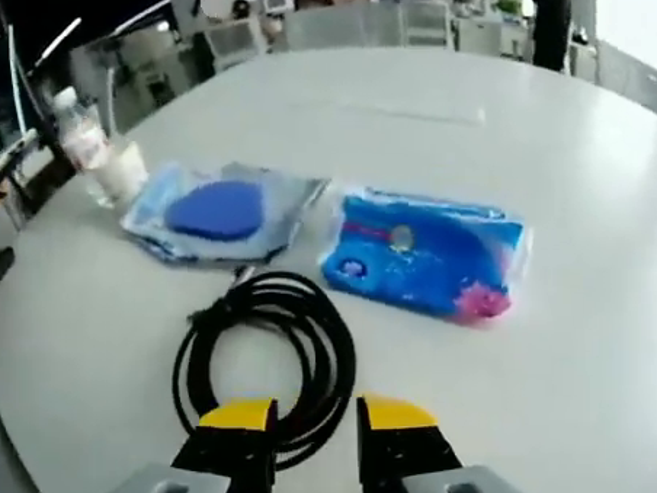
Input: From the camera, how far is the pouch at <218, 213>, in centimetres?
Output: The depth is 26.8cm.
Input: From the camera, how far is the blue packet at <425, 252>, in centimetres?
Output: The depth is 20.8cm.
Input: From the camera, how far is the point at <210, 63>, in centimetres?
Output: The depth is 250.9cm.
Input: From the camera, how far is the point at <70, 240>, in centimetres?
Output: The depth is 30.7cm.
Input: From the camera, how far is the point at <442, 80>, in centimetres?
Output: The depth is 51.0cm.
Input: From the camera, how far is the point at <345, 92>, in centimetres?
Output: The depth is 49.2cm.
